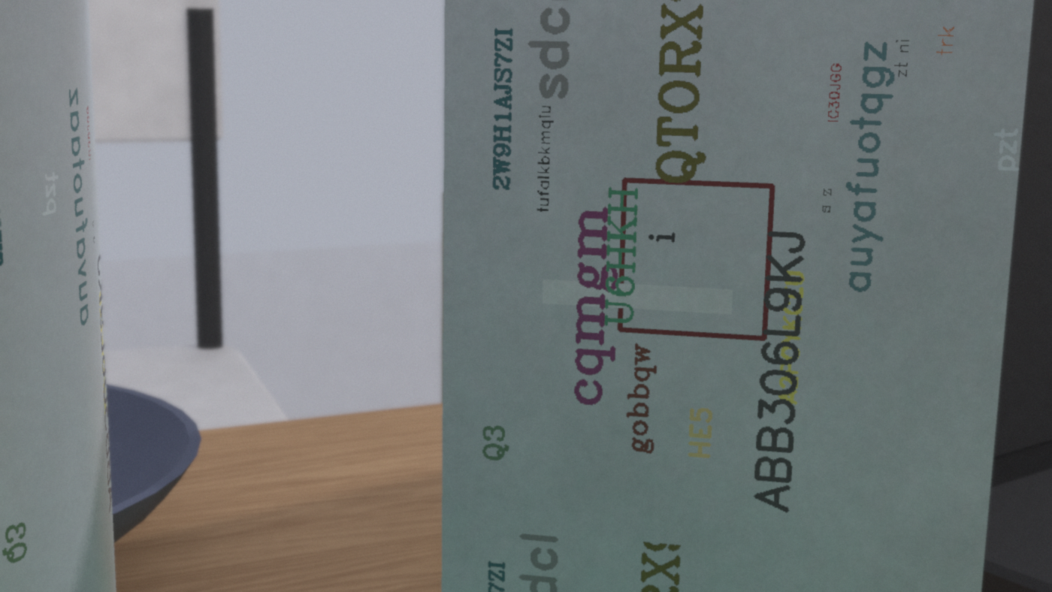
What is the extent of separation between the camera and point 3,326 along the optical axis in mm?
163

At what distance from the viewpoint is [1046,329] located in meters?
0.401

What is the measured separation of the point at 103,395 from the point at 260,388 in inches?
45.69

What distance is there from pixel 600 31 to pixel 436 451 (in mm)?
238

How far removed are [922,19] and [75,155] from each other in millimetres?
133

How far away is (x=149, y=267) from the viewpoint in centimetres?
441.8

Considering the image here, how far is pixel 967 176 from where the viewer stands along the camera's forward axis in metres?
0.226

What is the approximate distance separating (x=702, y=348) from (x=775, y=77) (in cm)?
4.8

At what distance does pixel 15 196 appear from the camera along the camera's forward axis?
0.163 m

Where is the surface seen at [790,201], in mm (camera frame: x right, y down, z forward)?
(45, -16, 233)

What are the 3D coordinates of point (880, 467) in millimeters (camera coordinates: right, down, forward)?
(61, 30, 238)

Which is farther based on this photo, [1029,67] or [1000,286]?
[1029,67]

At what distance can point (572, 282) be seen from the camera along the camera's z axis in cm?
24.3

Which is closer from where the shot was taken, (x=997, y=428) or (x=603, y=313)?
(x=603, y=313)

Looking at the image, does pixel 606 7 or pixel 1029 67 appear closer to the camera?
pixel 606 7

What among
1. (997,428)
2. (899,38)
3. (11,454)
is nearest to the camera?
(11,454)

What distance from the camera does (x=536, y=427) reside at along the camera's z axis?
0.250m

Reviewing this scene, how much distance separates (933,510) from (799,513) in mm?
23

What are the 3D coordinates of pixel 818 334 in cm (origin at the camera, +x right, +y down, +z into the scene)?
(5.0, 0.7, 23.6)

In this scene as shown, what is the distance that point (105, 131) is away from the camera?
1.410 meters

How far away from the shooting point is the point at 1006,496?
1.242 feet

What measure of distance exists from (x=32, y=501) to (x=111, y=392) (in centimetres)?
23.8

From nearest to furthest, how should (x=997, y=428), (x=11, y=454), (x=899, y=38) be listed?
(x=11, y=454)
(x=899, y=38)
(x=997, y=428)
